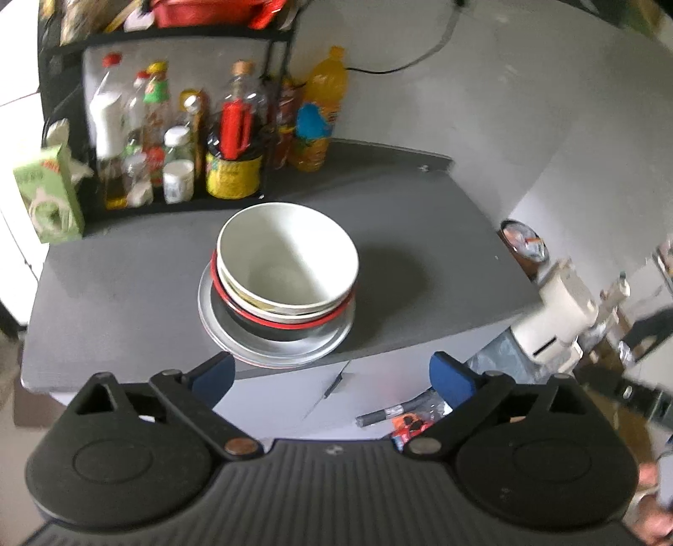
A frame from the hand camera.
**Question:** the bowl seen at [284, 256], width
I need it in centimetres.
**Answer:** 15.3 centimetres

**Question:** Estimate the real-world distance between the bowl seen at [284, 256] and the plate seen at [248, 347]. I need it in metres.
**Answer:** 0.127 metres

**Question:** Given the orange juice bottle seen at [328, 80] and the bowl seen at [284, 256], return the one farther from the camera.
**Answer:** the orange juice bottle

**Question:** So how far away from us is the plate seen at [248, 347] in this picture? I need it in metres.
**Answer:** 0.342 metres

